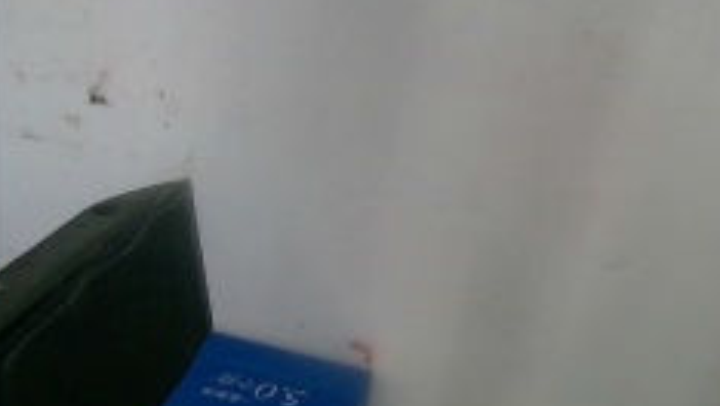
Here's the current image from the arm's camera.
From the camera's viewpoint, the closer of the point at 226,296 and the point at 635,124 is the point at 635,124.
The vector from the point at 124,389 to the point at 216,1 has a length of 0.182 metres.
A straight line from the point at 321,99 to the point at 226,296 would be 0.088 metres long.
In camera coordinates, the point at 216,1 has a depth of 0.237 metres.
